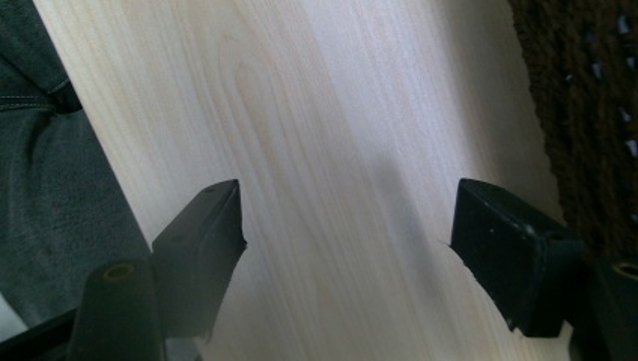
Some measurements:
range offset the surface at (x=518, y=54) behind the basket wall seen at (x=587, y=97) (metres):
0.027
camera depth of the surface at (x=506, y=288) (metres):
0.076
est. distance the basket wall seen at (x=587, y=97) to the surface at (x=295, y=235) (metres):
0.124
